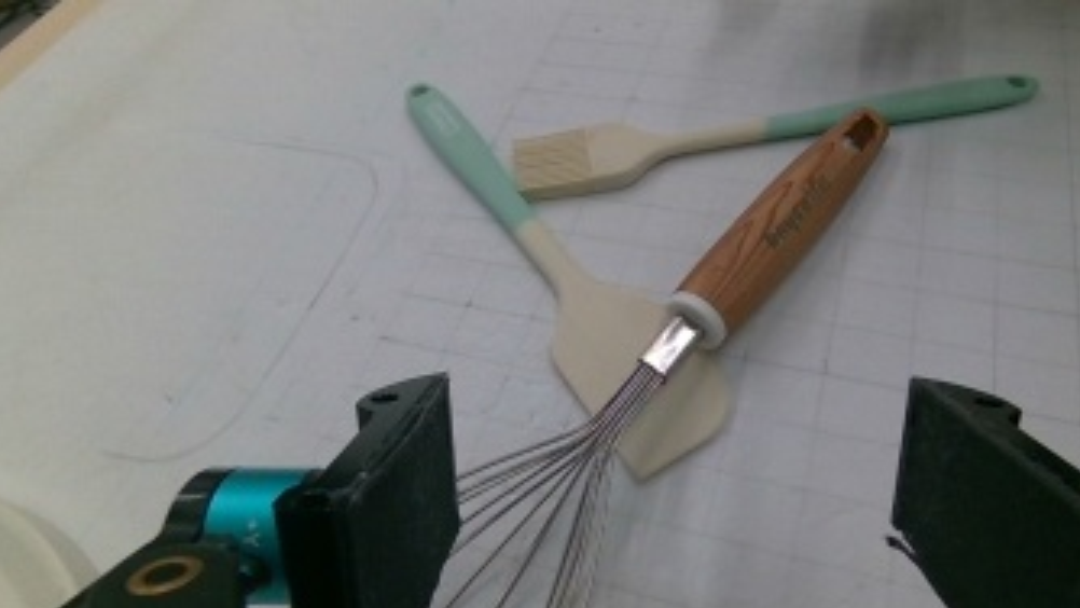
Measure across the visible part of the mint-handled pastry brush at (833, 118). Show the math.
Physical size ≈ 20.1 cm
Endpoints: (515, 172), (1034, 85)
Apparent size = √((1034 − 515)² + (172 − 85)²) = 526 px
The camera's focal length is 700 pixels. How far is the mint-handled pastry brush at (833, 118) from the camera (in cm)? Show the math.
Depth = focal length × physical size ÷ apparent size = 700 × 20.1 ÷ 526 = 26.7 cm
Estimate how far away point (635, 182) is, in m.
0.264
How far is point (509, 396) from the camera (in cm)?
21.8
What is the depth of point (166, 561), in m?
0.066
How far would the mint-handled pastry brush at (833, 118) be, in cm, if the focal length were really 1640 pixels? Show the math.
Depth = focal length × physical size ÷ apparent size = 1640 × 20.1 ÷ 526 = 62.7 cm
